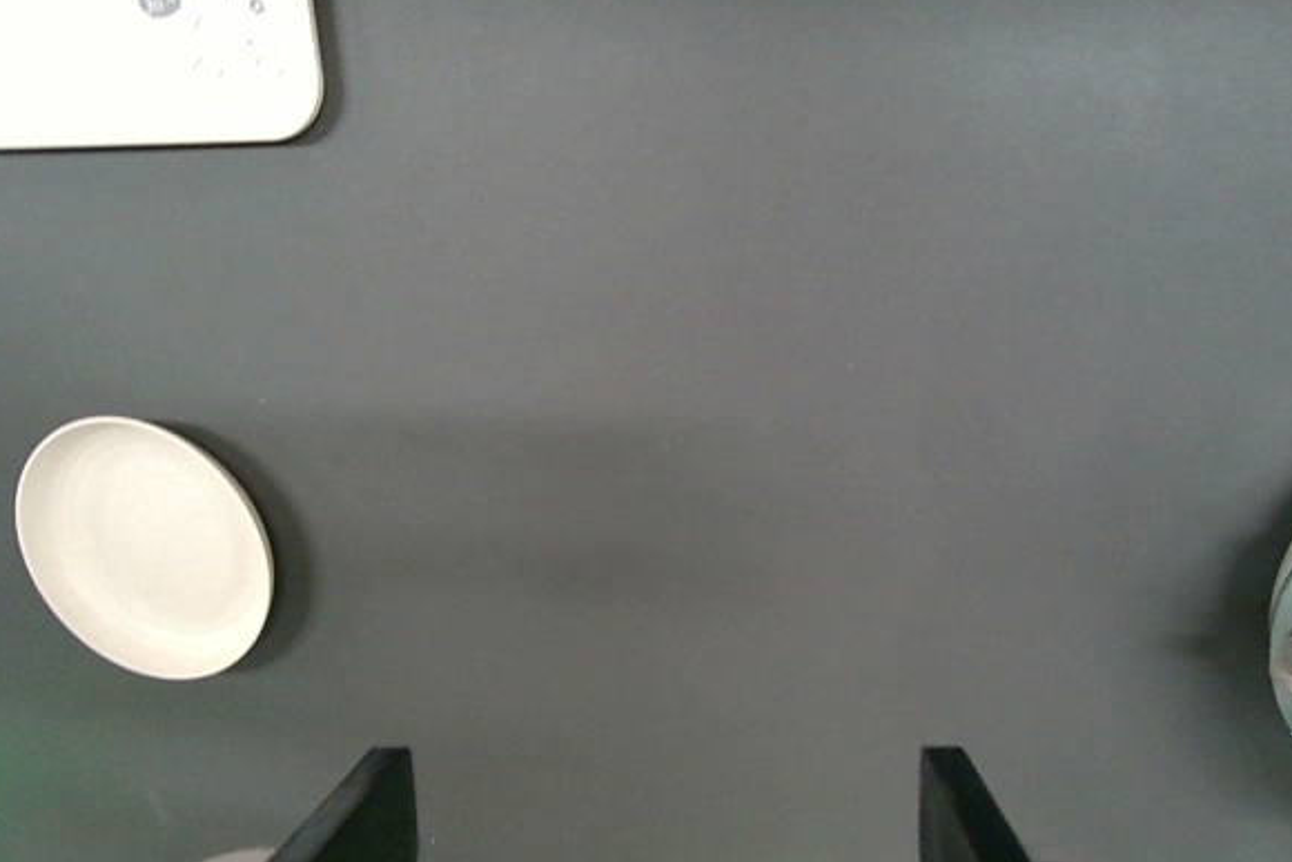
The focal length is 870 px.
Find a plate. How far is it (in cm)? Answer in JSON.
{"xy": [141, 544], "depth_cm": 62.7}
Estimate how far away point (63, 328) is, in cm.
58.9
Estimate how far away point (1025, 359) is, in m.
0.49
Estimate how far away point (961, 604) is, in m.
0.54
